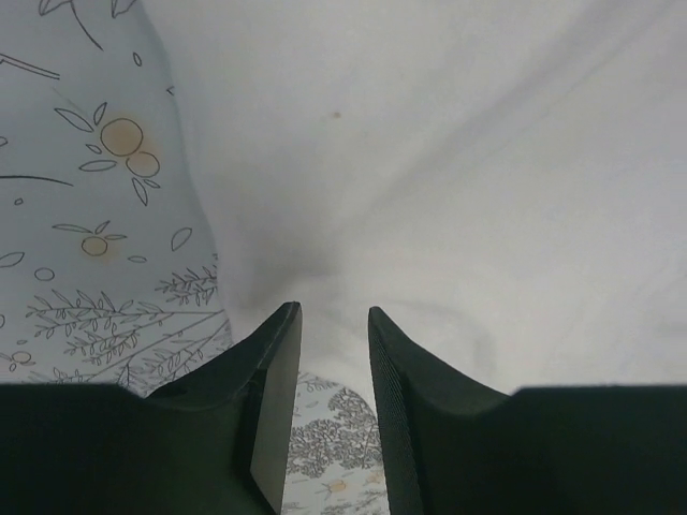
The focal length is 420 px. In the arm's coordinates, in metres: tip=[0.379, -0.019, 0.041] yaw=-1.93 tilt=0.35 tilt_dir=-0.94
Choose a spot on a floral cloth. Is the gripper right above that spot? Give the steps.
Floral cloth: at (108, 273)
Going straight down, the gripper lands at: (319, 271)
Error right in the image ~ -0.078 m
Error up in the image ~ 0.009 m
Image right, in the arm's axes = (cos(yaw), sin(yaw)) = (cos(-1.93), sin(-1.93)) = (-0.352, -0.936)
Image up, in the arm's axes = (-sin(yaw), cos(yaw)) = (0.936, -0.352)
Move = error right * image right + error up * image up = -0.078 * (-0.352, -0.936) + 0.009 * (0.936, -0.352) = (0.036, 0.070) m
Goal = tip + move = (0.379, -0.019) + (0.036, 0.070) = (0.415, 0.051) m
Distance to move = sqrt(0.036**2 + 0.070**2) = 0.079 m
Lined up (within 0.02 m)? 0.079 >= 0.02, so no
